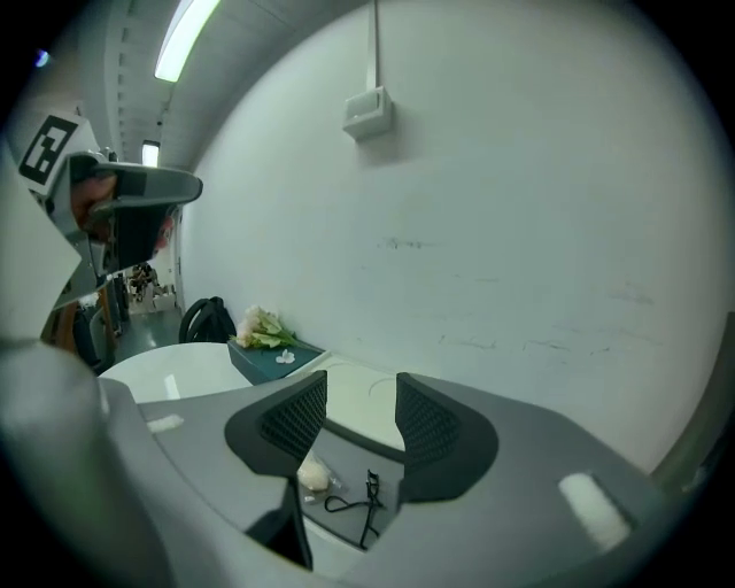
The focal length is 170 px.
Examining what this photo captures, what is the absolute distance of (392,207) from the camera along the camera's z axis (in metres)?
0.277

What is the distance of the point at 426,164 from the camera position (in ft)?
0.777

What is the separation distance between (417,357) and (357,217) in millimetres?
278

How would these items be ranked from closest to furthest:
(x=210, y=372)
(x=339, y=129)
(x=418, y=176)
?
1. (x=418, y=176)
2. (x=339, y=129)
3. (x=210, y=372)

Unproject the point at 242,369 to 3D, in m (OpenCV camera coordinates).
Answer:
(-0.293, 0.193, 0.347)

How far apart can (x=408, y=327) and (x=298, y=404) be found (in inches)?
9.43

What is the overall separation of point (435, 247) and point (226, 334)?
2.880 feet

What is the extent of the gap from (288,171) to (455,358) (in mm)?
582

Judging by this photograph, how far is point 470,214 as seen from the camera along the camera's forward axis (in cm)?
21.9

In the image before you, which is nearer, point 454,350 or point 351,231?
point 454,350

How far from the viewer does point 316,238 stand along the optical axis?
370 millimetres

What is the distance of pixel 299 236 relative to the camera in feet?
1.308

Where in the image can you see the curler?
(369, 509)

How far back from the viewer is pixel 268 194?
0.457 m

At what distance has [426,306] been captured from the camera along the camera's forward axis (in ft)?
0.884

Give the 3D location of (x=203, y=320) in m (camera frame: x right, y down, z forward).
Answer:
(-0.683, 0.135, 0.575)

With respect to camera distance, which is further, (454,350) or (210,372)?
(210,372)

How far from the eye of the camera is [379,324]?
316 millimetres

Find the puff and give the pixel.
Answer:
(312, 471)
